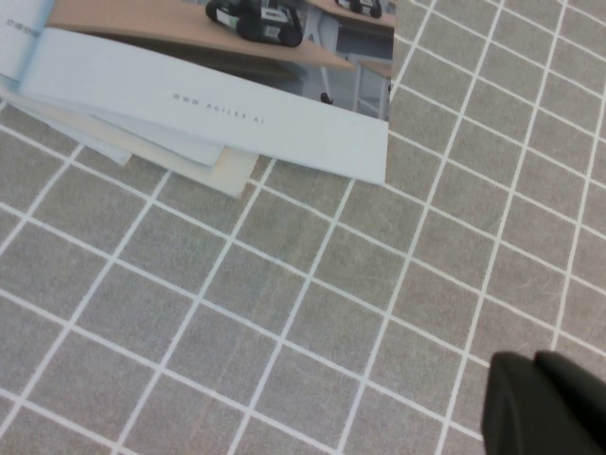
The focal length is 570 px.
<question>What's the z-distance of point (447, 38) from the camera?</question>
<answer>41.6cm</answer>
<question>How far does point (534, 217) lie from the point of view of this shot?</question>
<answer>37.2cm</answer>
<question>Find the depth of point (401, 387).</question>
<answer>31.1cm</answer>
<question>How far is point (348, 159) from where the picture was taken?</question>
<answer>35.3cm</answer>
<question>At what distance from the camera does point (351, 424) appear?</question>
<answer>29.8cm</answer>
